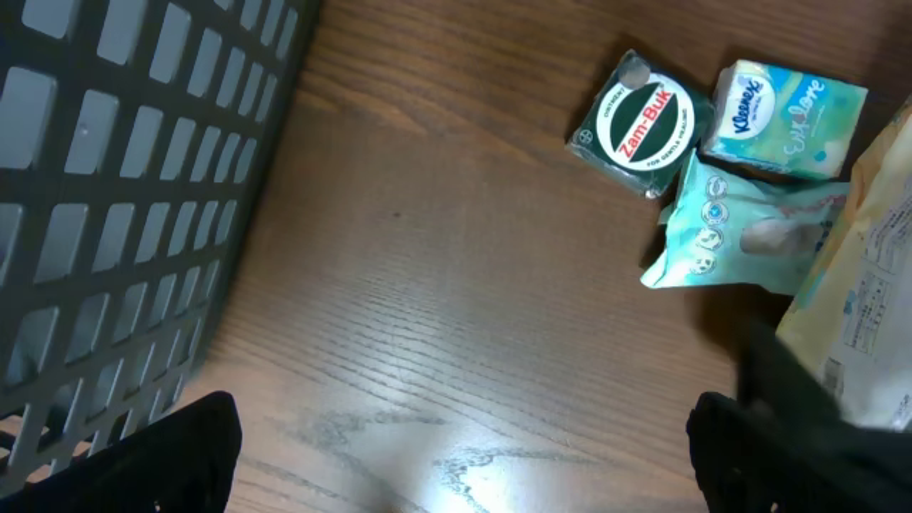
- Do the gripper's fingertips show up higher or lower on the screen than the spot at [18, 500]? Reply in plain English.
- In the 2D image, the gripper's fingertips appear higher than the spot at [18, 500].
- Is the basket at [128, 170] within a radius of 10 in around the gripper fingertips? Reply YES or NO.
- YES
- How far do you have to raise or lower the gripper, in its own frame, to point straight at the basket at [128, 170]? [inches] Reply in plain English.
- The gripper's vertical error to the basket at [128, 170], expressed in its own frame, is 1.1 in up.
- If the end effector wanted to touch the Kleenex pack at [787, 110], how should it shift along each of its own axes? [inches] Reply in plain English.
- The fingertips will meet the Kleenex pack at [787, 110] after a gripper-frame move of 7.3 in right, 1.3 in up and 7.8 in forward.
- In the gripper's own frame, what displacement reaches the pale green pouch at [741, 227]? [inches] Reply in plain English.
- It's 6.3 in right, 1.1 in down and 6.8 in forward.
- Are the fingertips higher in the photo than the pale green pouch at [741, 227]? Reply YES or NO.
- NO.
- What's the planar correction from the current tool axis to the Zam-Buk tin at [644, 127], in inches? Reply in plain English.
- Aligning the claw with the Zam-Buk tin at [644, 127] in the gripper frame takes 4.3 in right and 0.9 in up.
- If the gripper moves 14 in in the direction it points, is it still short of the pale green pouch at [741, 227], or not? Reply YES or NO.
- NO
